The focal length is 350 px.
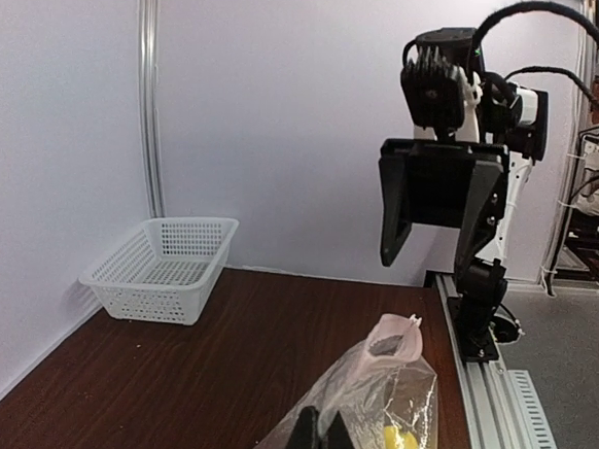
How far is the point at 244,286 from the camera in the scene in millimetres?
748

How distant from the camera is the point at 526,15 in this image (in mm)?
546

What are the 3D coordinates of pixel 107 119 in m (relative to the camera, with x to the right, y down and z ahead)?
(-0.434, -0.239, 0.680)

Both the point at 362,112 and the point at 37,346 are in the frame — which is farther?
the point at 362,112

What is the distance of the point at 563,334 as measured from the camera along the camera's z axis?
1.724 ft

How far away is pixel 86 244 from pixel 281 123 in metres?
0.50

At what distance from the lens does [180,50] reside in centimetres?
75.2

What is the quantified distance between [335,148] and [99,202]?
21.10 inches

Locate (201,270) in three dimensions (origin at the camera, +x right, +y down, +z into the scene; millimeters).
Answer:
(-238, 109, 810)

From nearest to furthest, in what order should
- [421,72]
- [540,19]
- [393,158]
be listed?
[421,72] < [393,158] < [540,19]

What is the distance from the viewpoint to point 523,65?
0.59 meters

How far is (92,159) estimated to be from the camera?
0.65 meters

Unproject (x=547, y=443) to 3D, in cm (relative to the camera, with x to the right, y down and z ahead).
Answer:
(32.9, 29.0, 31.4)

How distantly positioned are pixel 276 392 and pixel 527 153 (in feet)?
1.73

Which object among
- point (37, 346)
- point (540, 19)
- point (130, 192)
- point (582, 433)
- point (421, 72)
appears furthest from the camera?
point (130, 192)

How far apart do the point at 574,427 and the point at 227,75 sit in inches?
37.24

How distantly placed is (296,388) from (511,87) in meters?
0.47

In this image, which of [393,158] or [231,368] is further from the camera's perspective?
[231,368]

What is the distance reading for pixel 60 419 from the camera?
36.7 centimetres

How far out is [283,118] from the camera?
75.3cm

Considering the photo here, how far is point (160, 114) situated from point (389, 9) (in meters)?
0.60

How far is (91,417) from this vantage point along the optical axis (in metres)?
0.38

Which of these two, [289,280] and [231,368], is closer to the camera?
[231,368]
